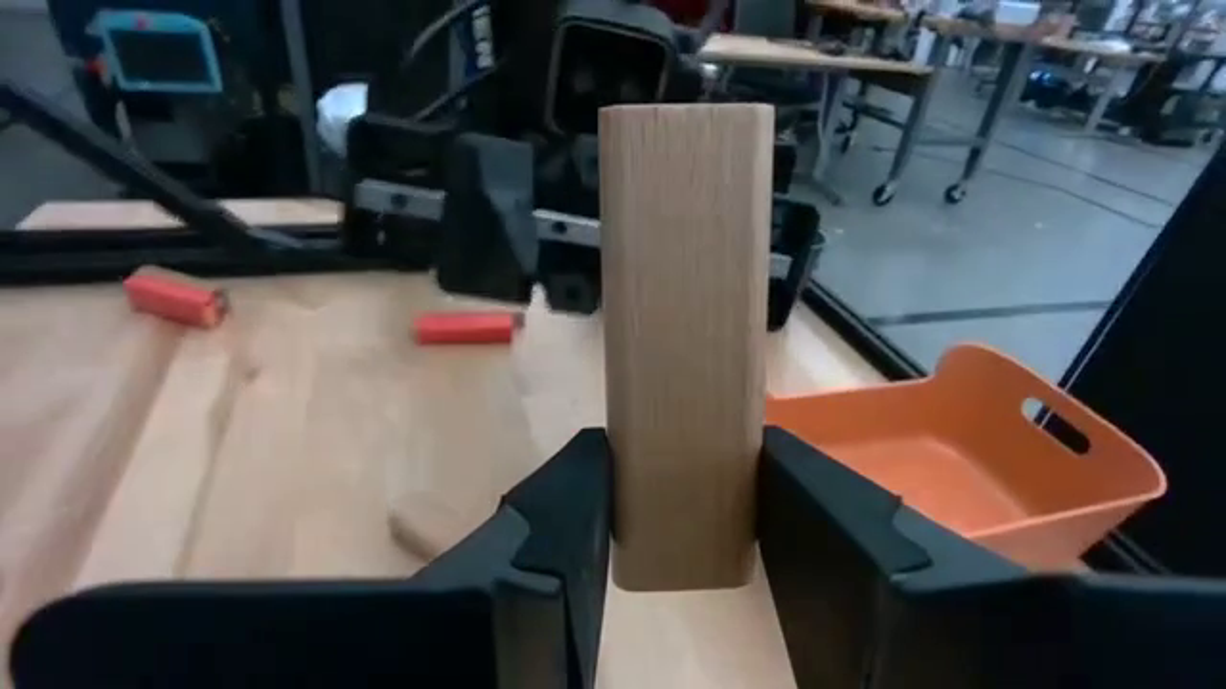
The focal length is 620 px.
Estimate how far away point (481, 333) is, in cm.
49.2
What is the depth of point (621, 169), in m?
0.089
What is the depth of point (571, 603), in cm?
6.1
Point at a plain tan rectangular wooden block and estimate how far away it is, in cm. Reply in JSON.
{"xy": [686, 316], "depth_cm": 9.3}
